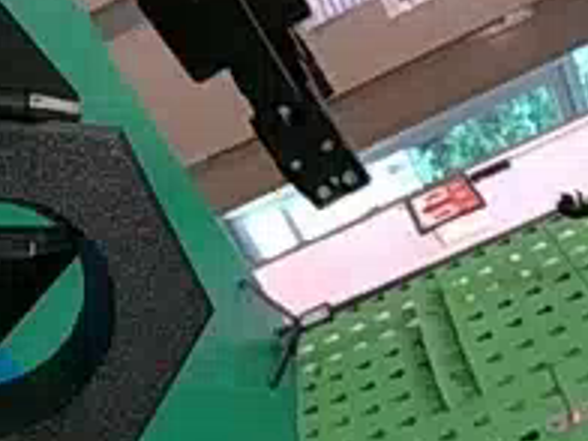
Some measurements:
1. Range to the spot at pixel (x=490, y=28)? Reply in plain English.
From the viewpoint of this photo, the spot at pixel (x=490, y=28) is 7.5 ft away.
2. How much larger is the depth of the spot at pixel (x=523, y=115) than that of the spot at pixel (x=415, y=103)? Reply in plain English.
The spot at pixel (x=523, y=115) is farther from the camera than the spot at pixel (x=415, y=103) by 1.8 ft.
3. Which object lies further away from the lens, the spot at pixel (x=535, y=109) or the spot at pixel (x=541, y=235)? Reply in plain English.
Between the spot at pixel (x=541, y=235) and the spot at pixel (x=535, y=109), the one that lies farther from the camera is the spot at pixel (x=535, y=109).
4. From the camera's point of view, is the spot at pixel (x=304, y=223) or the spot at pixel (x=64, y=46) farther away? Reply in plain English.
Of the two, the spot at pixel (x=64, y=46) and the spot at pixel (x=304, y=223), the farther is the spot at pixel (x=304, y=223).
